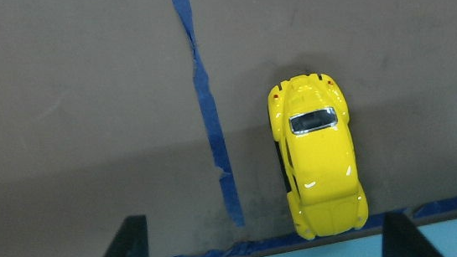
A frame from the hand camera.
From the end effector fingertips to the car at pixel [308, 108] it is 0.082 metres.
